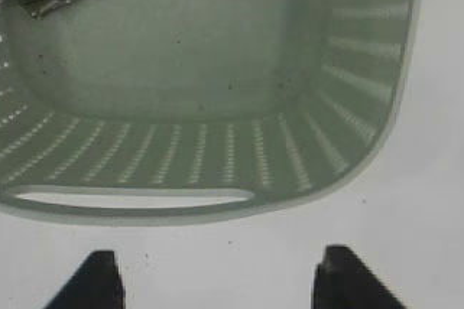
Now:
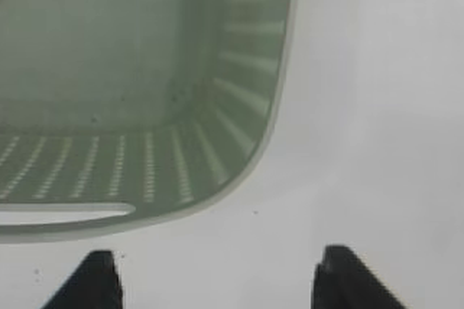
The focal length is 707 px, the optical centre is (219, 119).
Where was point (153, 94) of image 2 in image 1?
[260, 81]
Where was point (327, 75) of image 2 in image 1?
[440, 61]
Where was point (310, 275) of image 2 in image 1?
[420, 266]
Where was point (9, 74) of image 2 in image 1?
[119, 62]
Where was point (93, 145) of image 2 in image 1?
[201, 132]
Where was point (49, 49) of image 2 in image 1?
[158, 38]
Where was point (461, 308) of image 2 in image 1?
out of view
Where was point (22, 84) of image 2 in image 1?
[132, 72]
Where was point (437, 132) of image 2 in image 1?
out of view
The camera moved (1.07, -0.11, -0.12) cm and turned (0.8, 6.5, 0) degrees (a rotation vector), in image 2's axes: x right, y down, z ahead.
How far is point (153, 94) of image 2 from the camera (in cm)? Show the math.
In image 1: (260, 81)
Lens distortion: small
With the camera's turn undone = (260, 81) rotated by (-0.8, -6.5, 0) degrees = (180, 91)
Parallax in x = 180 - 153 = 27 px
Pixels from centre = 180 - 219 = -39 px
Depth = (focal length * move right - pixels from centre * move ahead) / parallax = (707 * 1.07 - (-39) * (-0.12)) / 27 = (756.49 - 4.68) / 27 = 751.81 / 27 = 27.8 cm
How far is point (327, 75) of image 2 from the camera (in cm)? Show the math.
In image 1: (440, 61)
Lens distortion: small
With the camera's turn undone = (440, 61) rotated by (-0.8, -6.5, 0) degrees = (354, 72)
Parallax in x = 354 - 327 = 27 px
Pixels from centre = 354 - 219 = 135 px
Depth = (focal length * move right - pixels from centre * move ahead) / parallax = (707 * 1.07 - 135 * (-0.12)) / 27 = (756.49 - (-16.2)) / 27 = 772.69 / 27 = 28.6 cm
